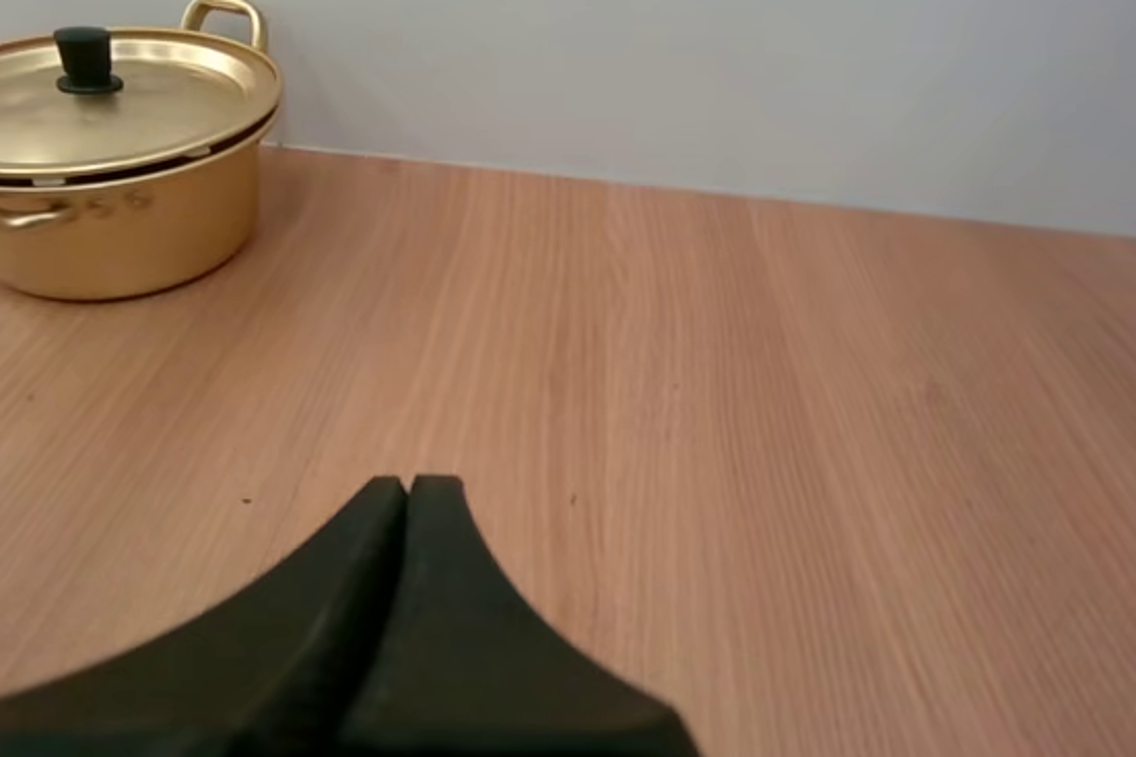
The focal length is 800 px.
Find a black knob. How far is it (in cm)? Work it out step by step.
Pixel: (83, 46)
Edge pixels: (87, 26), (90, 94)
Apparent size = √((90 - 87)² + (94 - 26)²) = 68 px
True size ≈ 2.9 cm
Depth = focal length · true size / apparent size = 800 · 2.9 / 68 = 34.1 cm
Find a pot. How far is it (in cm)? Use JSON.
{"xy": [89, 151], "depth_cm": 31.3}
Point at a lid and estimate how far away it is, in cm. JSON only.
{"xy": [83, 100], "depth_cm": 34.8}
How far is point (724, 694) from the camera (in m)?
0.23
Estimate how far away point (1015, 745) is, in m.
0.22
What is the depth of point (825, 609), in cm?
25.2
